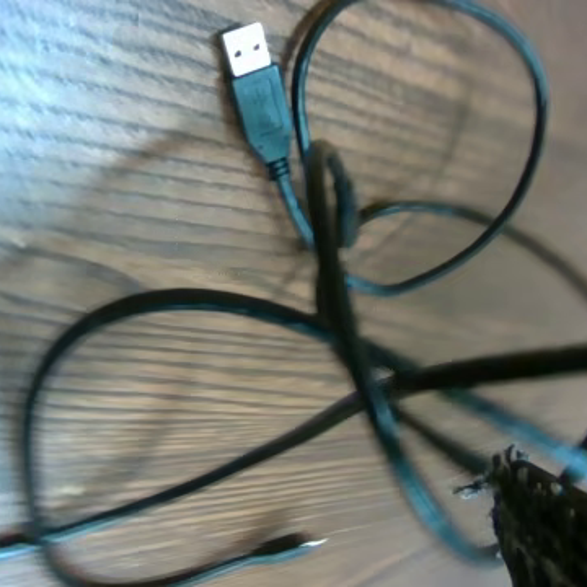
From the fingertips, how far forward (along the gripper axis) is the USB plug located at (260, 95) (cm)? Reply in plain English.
Roughly 10.5 cm ahead of the tips.

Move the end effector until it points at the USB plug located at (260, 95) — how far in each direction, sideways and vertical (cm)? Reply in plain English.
0.5 cm to the right and 5.5 cm up to line up with the USB plug located at (260, 95).

